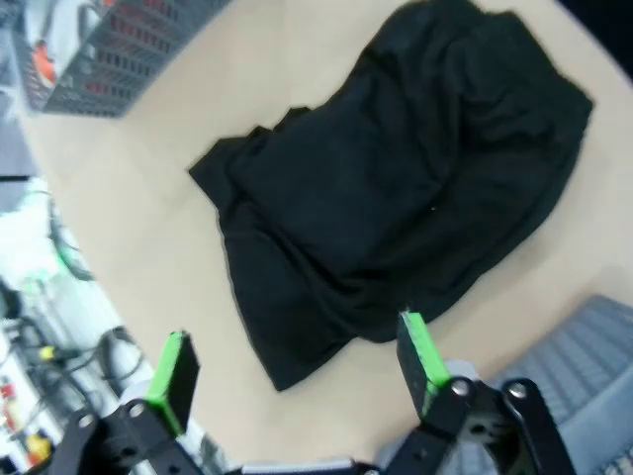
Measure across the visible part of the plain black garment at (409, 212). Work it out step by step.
Real span: about 18.8 cm
Endpoints: (328, 101), (466, 290)
Apparent span = sqrt((466 - 328)^2 + (290 - 101)^2) = 234 px
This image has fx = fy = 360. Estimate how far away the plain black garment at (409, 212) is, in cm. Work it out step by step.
Distance from the camera = focal length * real span / apparent span = 360 * 18.8 / 234 = 28.9 cm
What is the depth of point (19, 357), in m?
0.682
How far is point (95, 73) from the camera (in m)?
0.272
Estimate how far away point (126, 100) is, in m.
0.344
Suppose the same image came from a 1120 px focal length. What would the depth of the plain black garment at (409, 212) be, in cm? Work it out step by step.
Distance from the camera = focal length * real span / apparent span = 1120 * 18.8 / 234 = 90.0 cm
